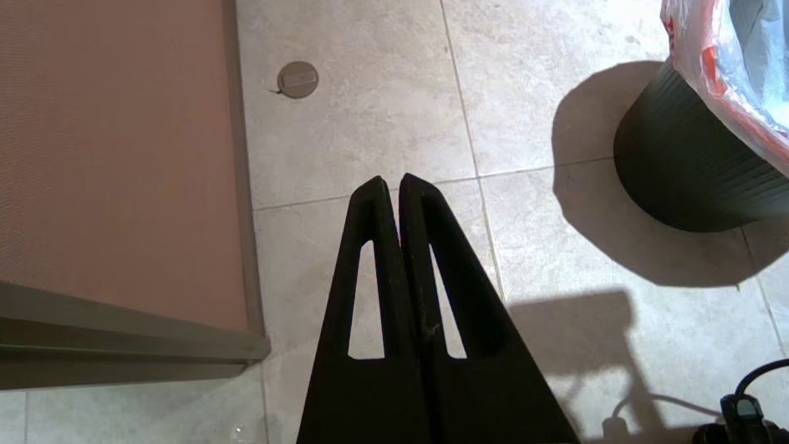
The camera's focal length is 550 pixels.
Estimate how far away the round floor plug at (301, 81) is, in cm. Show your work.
True size ≈ 6.0 cm
Edge pixels: (278, 73), (316, 86)
Size in pixels = √((316 - 278)² + (86 - 73)²) = 40 px
Depth = focal length × true size / size in pixels = 550 × 6.0 / 40 = 82.5 cm
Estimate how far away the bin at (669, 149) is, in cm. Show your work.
True size ≈ 17.9 cm
Edge pixels: (628, 109), (747, 223)
Size in pixels = √((747 - 628)² + (223 - 109)²) = 165 px
Depth = focal length × true size / size in pixels = 550 × 17.9 / 165 = 59.7 cm
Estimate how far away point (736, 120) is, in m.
0.41
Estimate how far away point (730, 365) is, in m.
0.63
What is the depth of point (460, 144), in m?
0.74
